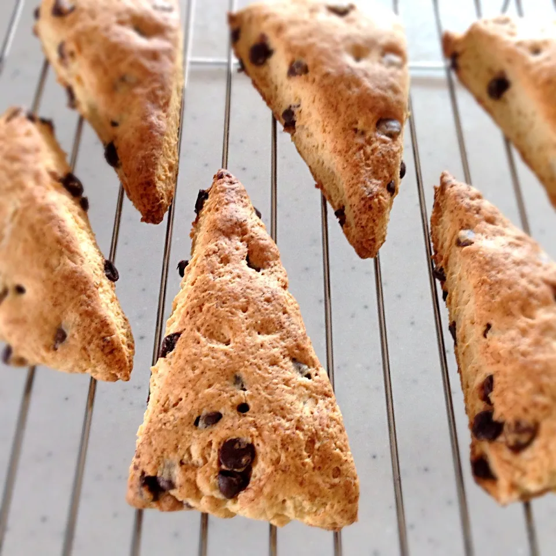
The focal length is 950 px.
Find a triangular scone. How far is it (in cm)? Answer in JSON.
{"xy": [240, 387], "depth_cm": 23.9}
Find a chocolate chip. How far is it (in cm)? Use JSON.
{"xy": [236, 454], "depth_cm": 23.1}
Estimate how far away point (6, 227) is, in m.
0.244
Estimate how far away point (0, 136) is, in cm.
25.5
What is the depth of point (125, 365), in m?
0.251
